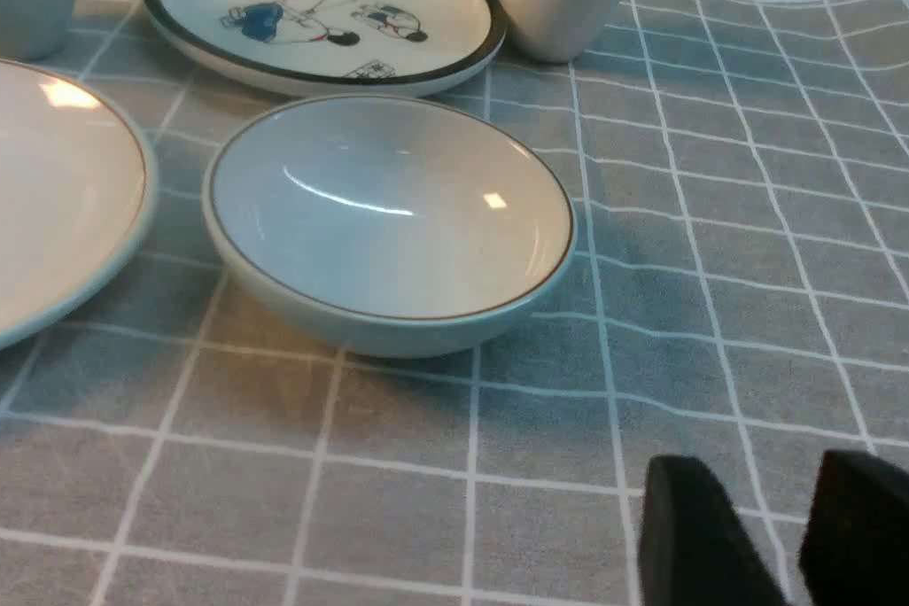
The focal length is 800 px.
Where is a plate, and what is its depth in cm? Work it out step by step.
Location: (302, 34)
Endpoints: (161, 33), (504, 33)
Span in the image = 504 − 161 = 343 px
Physical span ≈ 17.6 cm
Depth = focal length × physical span / span in the image = 800 × 17.6 / 343 = 41.0 cm
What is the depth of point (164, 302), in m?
0.287
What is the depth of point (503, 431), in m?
0.272
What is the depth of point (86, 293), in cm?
26.1
